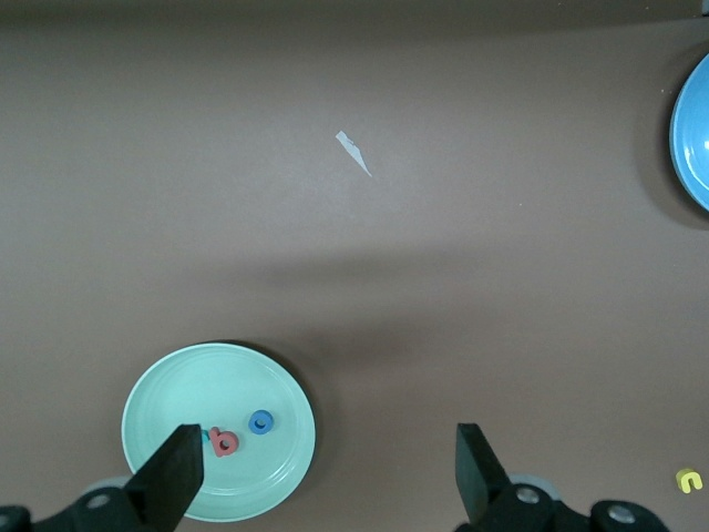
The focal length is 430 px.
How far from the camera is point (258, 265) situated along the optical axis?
17.59 inches

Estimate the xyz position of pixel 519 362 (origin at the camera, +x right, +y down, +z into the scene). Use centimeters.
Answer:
(17.7, 10.1, 47.1)

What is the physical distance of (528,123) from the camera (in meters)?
0.438

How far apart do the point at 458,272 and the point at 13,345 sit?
1.557ft

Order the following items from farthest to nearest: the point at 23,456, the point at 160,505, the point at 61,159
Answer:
the point at 23,456 > the point at 61,159 > the point at 160,505

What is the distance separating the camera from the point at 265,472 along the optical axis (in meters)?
0.469

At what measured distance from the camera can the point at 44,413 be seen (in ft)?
1.506

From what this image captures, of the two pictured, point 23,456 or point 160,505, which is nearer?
point 160,505

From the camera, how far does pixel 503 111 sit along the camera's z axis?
1.427 ft

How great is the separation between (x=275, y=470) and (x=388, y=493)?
0.131 metres

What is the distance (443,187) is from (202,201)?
0.812 feet

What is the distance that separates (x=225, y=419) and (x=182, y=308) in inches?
5.05

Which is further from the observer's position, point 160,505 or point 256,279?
point 256,279

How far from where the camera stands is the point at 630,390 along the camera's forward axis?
1.573ft

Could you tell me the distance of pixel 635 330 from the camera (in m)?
0.471

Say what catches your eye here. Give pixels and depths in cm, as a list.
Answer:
- green plate (167, 377): 44.9 cm

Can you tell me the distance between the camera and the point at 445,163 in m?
0.440

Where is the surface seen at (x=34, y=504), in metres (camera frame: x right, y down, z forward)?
(-0.357, 0.258, 0.472)
